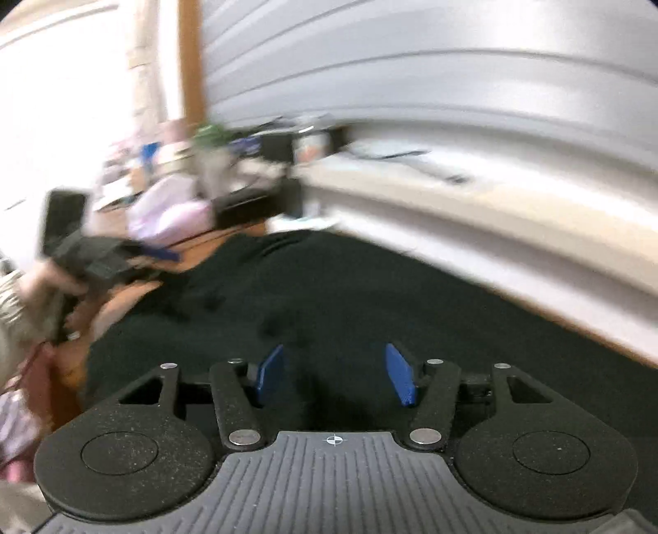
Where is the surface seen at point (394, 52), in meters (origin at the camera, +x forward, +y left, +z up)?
(0.393, -0.089, 0.360)

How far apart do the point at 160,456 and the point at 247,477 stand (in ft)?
0.060

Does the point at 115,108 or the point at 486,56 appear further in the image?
the point at 115,108

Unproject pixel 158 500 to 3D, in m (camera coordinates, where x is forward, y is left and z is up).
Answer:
(0.034, 0.029, -0.036)

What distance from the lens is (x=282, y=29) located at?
1.798 feet

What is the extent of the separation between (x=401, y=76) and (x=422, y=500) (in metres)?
0.521

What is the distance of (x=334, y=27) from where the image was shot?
45.2 centimetres

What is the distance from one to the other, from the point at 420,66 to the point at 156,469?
511 millimetres

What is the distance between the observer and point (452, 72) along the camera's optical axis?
1.123ft

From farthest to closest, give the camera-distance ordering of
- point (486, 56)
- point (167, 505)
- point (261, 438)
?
point (486, 56)
point (261, 438)
point (167, 505)

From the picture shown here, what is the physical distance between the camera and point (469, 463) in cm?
4.6

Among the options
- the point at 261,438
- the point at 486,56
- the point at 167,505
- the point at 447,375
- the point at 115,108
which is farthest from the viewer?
the point at 115,108

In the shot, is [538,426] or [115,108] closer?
[538,426]

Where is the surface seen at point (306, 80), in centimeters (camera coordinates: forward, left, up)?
(56.8, 7.0, 42.8)

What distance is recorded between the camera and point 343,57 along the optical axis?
47.5 centimetres

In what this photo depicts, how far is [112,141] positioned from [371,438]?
1.863 m

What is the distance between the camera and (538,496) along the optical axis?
0.034m

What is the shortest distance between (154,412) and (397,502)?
0.055m

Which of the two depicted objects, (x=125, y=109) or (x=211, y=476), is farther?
(x=125, y=109)

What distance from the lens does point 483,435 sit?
2.09 inches

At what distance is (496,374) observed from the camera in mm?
83

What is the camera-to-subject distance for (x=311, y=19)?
0.480 m
